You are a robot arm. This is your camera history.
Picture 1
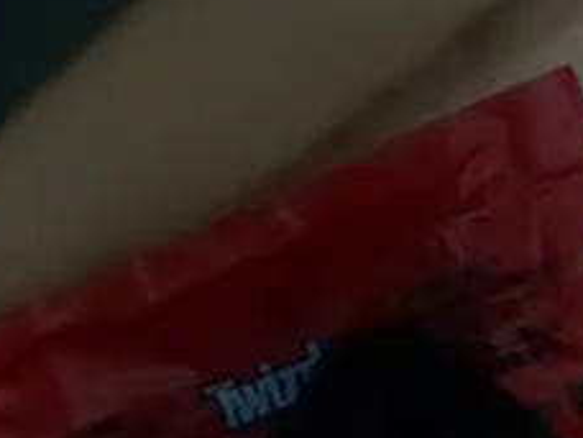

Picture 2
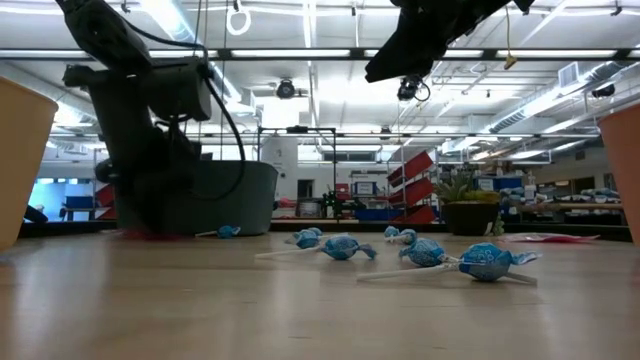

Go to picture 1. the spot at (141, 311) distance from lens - 0.110 meters.
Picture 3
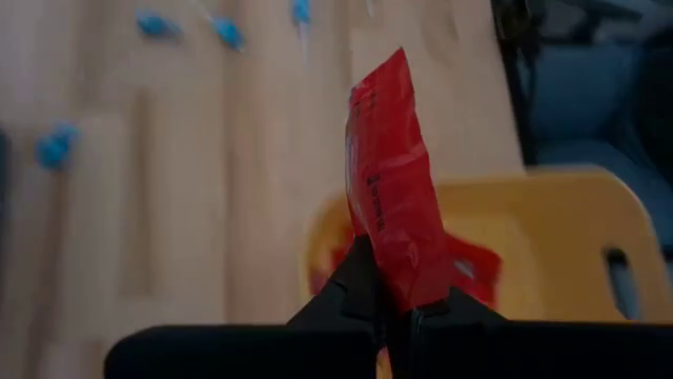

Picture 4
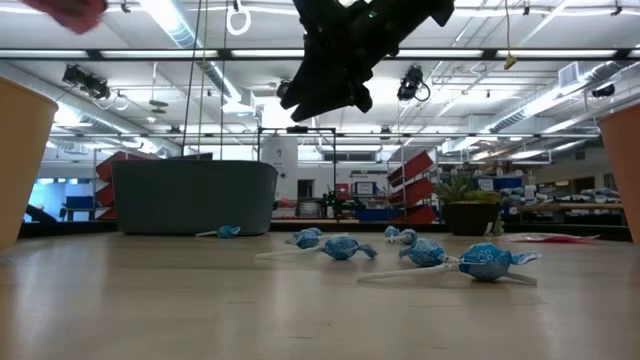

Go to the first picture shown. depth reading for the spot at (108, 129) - 0.121 meters.
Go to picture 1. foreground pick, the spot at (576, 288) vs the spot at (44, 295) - The spot at (576, 288).
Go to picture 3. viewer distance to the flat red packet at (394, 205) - 0.076 meters.
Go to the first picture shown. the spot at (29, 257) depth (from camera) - 0.123 meters.
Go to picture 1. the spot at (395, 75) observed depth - 0.112 meters.
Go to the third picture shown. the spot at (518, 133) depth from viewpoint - 0.407 meters.
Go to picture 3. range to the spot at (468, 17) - 0.430 meters.
